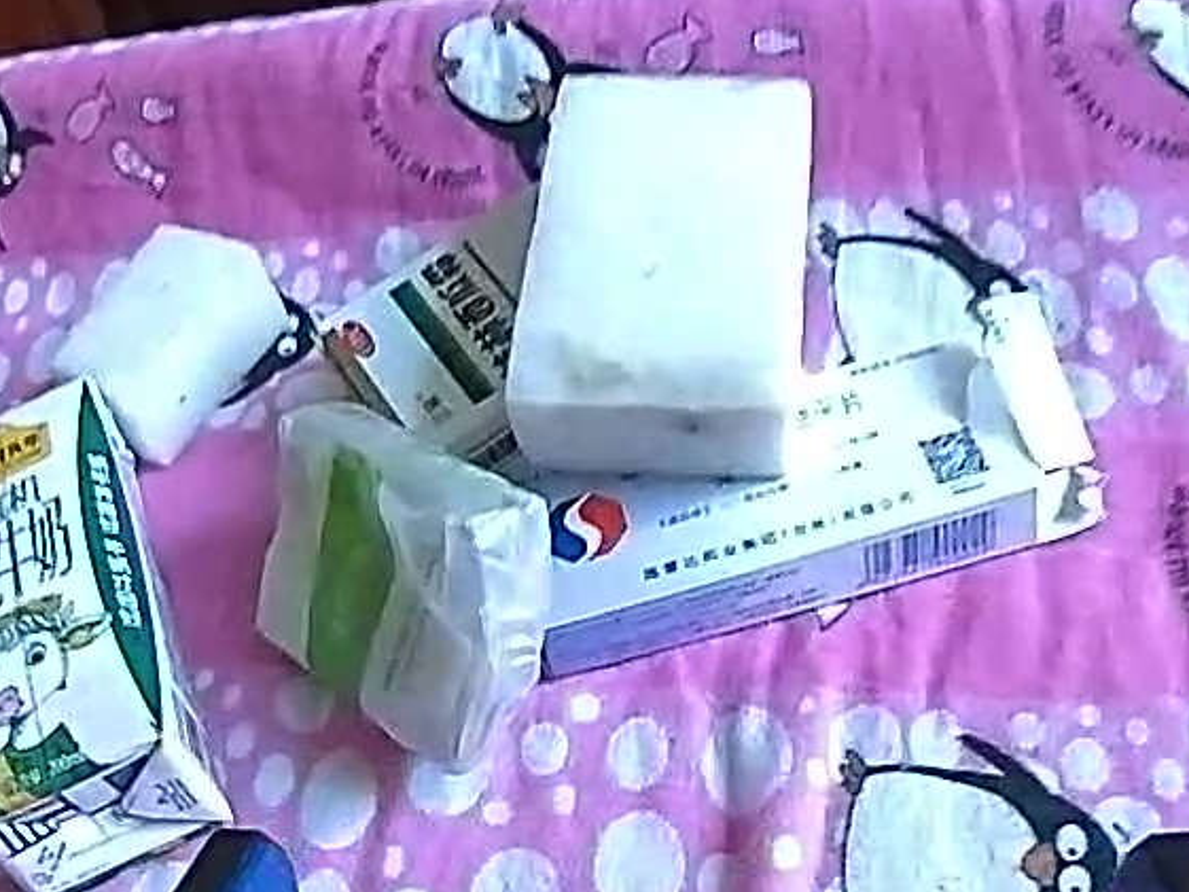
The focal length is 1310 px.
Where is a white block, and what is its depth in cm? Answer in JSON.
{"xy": [653, 357], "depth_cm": 25.6}
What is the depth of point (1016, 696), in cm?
25.3
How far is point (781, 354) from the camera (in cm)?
25.6
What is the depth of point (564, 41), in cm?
35.3
